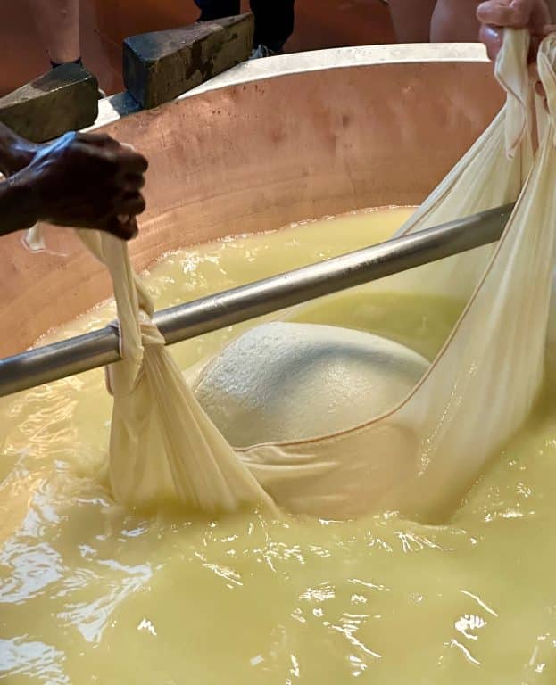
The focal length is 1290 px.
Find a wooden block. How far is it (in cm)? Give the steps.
Pixel: (184, 57)
Endpoints: (124, 80), (253, 28)
Apparent size = √((253 - 124)² + (80 - 28)²) = 139 px
True size ≈ 21.0 cm
Distance from the camera = focal length · true size / apparent size = 1290 · 21.0 / 139 = 194.9 cm
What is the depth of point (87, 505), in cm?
162.0
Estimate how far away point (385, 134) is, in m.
2.147
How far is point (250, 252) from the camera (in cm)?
210.2
